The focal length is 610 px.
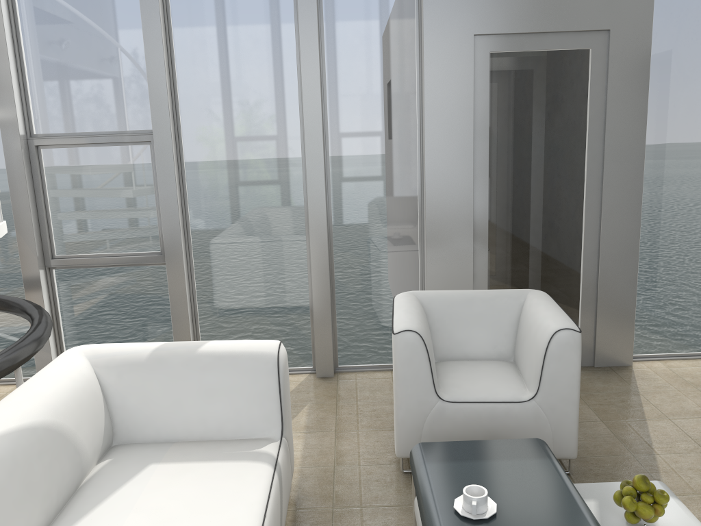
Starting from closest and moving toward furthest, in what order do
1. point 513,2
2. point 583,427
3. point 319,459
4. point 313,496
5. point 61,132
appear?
point 313,496 < point 319,459 < point 583,427 < point 513,2 < point 61,132

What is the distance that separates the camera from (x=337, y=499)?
264 cm

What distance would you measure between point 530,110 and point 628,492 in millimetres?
2416

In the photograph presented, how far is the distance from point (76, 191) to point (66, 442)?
2216mm

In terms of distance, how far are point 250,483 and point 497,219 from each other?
2.38m

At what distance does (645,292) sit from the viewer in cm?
401

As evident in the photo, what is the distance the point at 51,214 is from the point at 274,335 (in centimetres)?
162

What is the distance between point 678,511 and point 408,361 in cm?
113

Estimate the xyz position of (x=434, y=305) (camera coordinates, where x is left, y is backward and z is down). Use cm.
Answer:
(-44, -319, 22)

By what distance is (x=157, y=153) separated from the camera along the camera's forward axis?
3.69m

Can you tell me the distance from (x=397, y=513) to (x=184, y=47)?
9.43 ft

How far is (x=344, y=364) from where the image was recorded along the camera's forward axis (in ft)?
13.4

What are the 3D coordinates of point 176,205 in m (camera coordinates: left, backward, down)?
(1.08, -3.75, -0.36)

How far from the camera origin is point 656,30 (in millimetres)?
3673

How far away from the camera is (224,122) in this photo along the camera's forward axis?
3.77 meters

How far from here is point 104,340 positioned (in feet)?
13.3

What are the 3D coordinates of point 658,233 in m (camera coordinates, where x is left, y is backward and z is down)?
(-1.99, -3.92, -0.19)

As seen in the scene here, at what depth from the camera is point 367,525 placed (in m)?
2.45

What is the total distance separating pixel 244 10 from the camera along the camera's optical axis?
364cm

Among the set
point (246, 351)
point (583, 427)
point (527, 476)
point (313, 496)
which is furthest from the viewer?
point (583, 427)

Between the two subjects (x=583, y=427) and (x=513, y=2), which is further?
(x=513, y=2)

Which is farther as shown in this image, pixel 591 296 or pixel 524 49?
pixel 591 296
